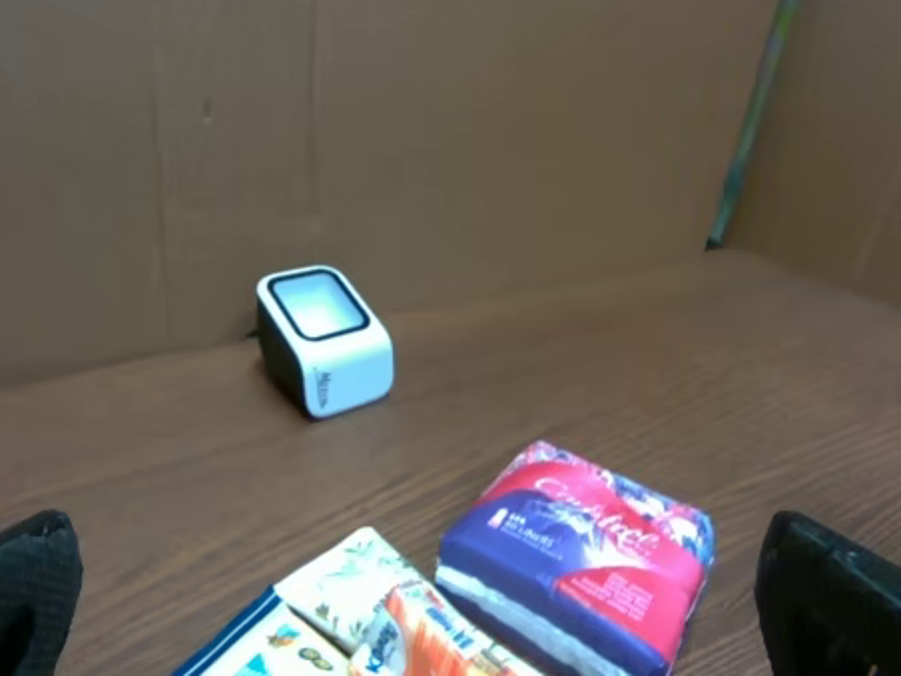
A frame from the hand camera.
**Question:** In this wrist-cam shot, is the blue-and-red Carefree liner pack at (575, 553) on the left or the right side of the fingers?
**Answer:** right

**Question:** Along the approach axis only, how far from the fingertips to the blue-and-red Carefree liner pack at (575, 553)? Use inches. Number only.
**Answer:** 8

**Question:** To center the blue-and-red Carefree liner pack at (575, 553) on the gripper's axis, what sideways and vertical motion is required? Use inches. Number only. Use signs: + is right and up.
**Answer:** 4, -8

